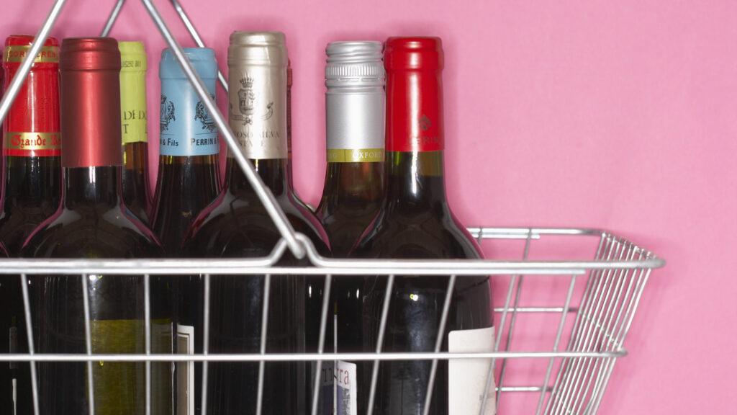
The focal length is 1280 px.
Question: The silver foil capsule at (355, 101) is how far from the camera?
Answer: 664 mm

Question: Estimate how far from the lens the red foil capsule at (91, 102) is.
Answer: 600 mm

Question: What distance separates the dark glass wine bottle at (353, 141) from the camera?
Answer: 679 mm

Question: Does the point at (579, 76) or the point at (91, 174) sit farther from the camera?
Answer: the point at (579, 76)

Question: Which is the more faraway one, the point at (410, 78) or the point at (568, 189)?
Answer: the point at (568, 189)

